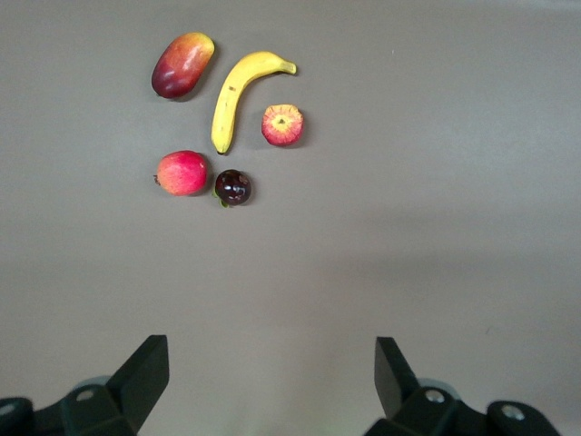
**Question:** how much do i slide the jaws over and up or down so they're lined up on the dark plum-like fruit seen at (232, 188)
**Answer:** Go 8.9 cm left and 8.0 cm up.

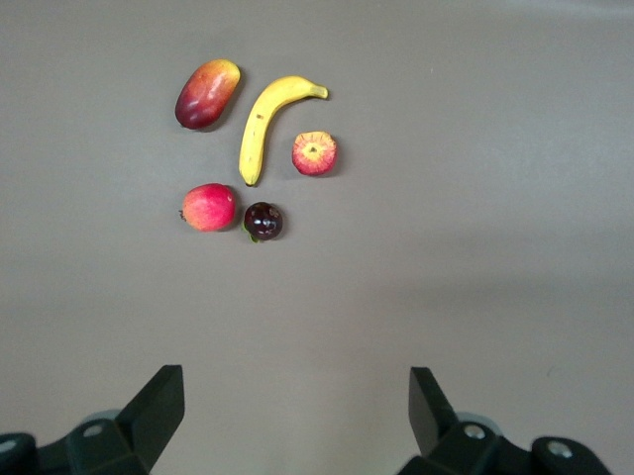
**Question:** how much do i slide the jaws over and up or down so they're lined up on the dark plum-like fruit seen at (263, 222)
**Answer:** Go 7.7 cm left and 5.5 cm up.

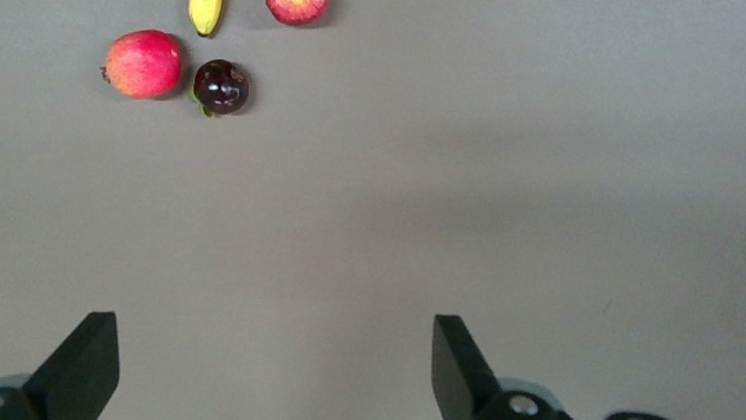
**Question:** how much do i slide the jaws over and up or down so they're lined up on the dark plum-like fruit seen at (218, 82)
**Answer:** Go 8.6 cm left and 8.8 cm up.

